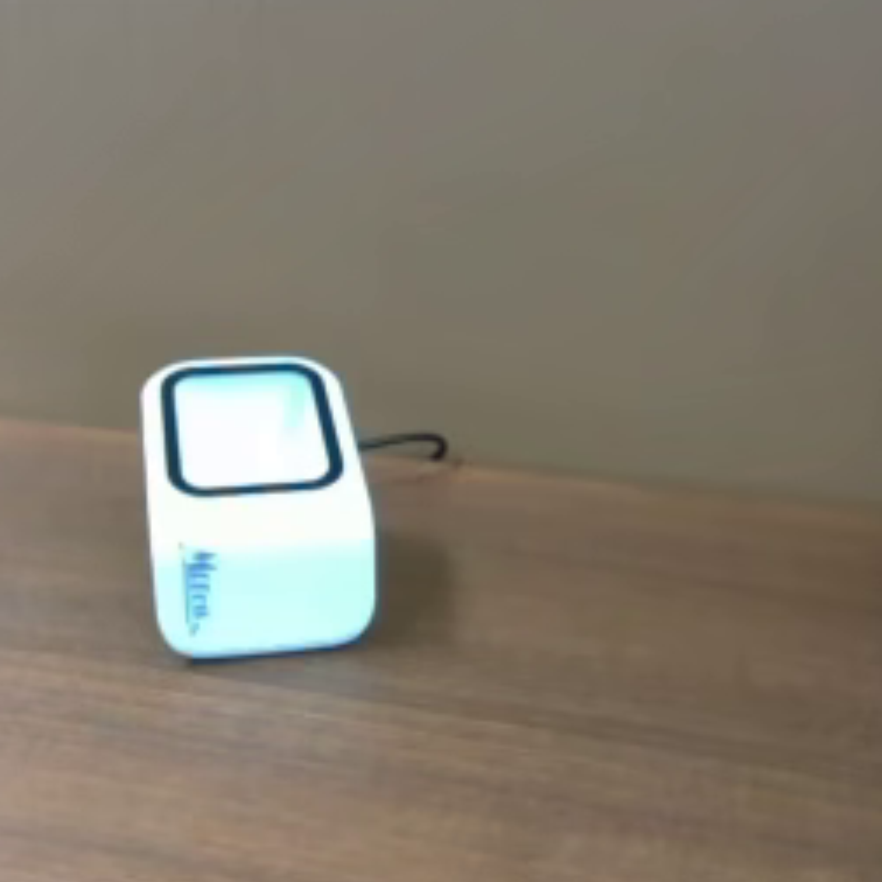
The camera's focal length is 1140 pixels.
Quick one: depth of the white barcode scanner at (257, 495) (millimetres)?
The depth is 465 millimetres.
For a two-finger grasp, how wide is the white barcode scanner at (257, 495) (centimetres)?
The white barcode scanner at (257, 495): about 9.0 centimetres.
